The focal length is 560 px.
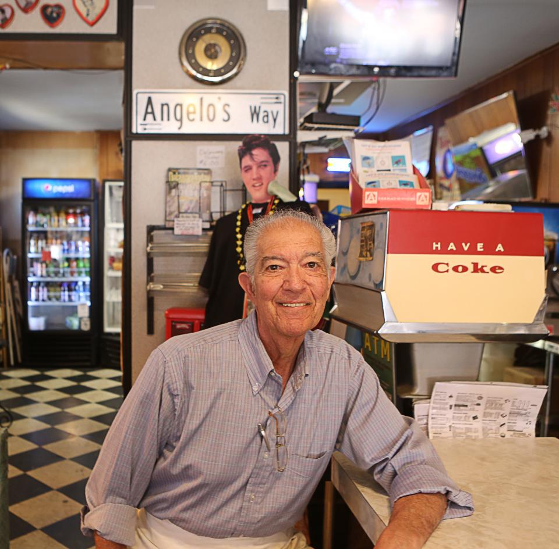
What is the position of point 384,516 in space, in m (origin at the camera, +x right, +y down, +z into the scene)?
(0.23, 0.53, 1.22)

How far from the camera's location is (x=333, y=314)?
79.3 inches

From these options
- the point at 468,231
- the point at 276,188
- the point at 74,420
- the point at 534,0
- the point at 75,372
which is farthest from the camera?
the point at 75,372

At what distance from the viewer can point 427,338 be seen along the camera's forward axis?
1594 millimetres

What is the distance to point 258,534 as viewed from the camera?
1.36 metres

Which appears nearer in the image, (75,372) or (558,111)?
(558,111)

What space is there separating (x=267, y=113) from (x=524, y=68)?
3.36 meters

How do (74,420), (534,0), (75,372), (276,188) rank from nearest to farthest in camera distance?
(276,188)
(534,0)
(74,420)
(75,372)

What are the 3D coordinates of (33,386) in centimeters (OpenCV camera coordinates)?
(-263, 120, 603)

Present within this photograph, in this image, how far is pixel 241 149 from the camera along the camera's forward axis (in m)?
3.00

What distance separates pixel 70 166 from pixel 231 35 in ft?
17.3

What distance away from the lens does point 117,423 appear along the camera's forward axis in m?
1.30

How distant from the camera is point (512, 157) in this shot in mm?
5324

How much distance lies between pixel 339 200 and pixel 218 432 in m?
7.90

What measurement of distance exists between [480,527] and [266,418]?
0.51 m

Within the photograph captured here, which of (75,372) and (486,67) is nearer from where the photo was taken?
(486,67)

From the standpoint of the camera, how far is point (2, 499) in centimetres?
175

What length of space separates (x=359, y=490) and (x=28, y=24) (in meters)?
2.97

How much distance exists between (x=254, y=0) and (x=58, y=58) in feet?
4.01

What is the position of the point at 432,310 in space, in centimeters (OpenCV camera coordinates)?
(43, 10, 160)

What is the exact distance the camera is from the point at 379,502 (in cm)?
129

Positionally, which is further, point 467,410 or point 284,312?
point 467,410

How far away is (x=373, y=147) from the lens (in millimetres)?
1911
